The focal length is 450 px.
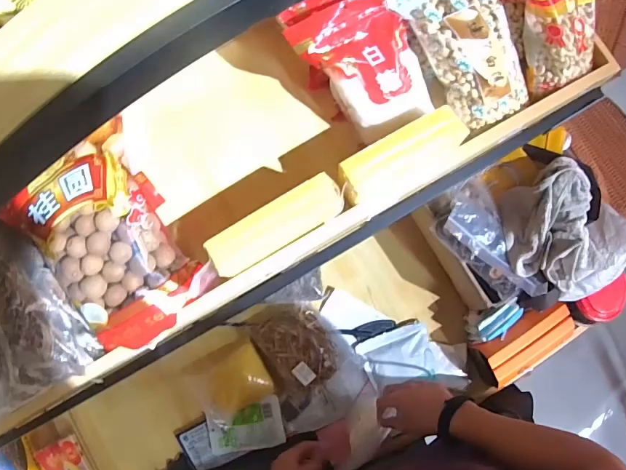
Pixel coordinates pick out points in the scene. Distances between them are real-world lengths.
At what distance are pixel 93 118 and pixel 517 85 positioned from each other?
483 mm

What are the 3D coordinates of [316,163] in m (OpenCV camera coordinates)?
(0.006, -0.090, 0.559)

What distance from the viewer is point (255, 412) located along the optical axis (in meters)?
0.862

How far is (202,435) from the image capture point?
86.0 cm

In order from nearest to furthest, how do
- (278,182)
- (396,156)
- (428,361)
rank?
(396,156) → (278,182) → (428,361)

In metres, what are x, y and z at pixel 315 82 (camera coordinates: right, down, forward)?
(0.009, -0.194, 0.547)

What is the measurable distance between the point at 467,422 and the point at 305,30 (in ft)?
1.670

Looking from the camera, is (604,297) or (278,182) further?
(604,297)

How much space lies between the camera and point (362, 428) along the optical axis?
0.710 m

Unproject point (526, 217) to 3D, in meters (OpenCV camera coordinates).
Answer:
(0.355, -0.040, 0.681)

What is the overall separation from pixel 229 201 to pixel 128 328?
7.94 inches

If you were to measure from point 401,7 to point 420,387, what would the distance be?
512 millimetres

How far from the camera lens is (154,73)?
0.202 meters

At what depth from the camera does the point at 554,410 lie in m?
1.417

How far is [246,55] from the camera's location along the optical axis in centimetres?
57.8

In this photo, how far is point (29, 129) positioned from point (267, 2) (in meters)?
0.137

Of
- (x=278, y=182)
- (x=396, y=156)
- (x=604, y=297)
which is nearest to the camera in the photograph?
(x=396, y=156)

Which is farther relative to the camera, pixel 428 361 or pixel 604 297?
pixel 428 361

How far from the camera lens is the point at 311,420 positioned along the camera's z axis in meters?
0.855

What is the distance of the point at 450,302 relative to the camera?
884mm

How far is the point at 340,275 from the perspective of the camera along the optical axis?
91.3 centimetres

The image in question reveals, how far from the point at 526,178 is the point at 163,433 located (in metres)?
0.897
